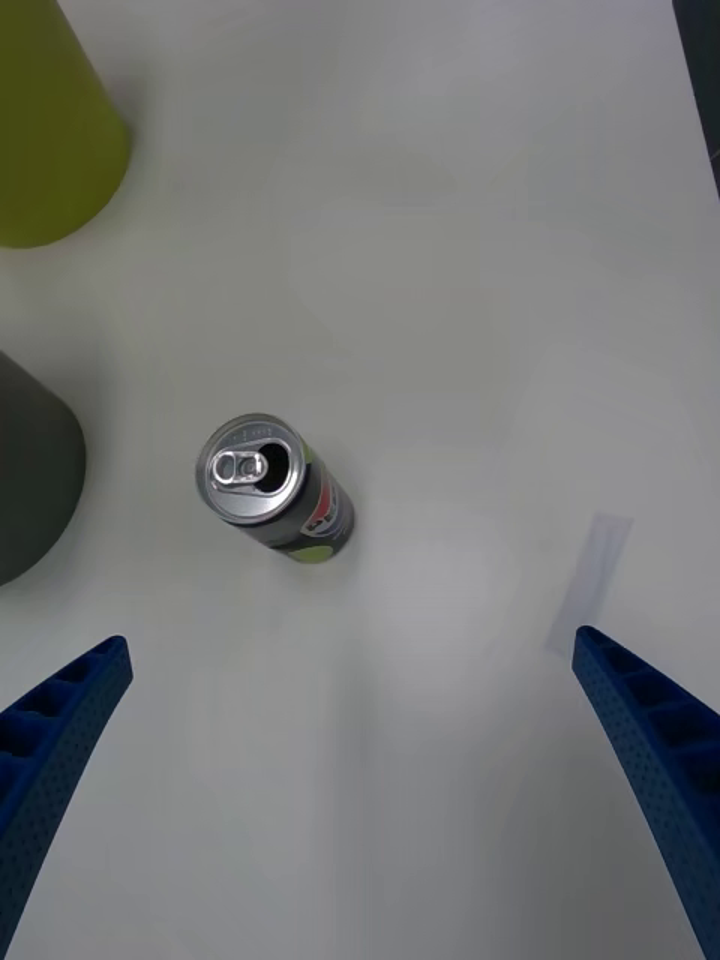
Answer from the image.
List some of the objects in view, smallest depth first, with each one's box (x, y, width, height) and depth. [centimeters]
soda can: [196, 414, 158, 148], 26.2 cm
clear tape strip: [544, 513, 89, 147], 31.8 cm
dark gray cup: [0, 352, 86, 233], 36.2 cm
yellow-green cup: [0, 0, 130, 248], 42.7 cm

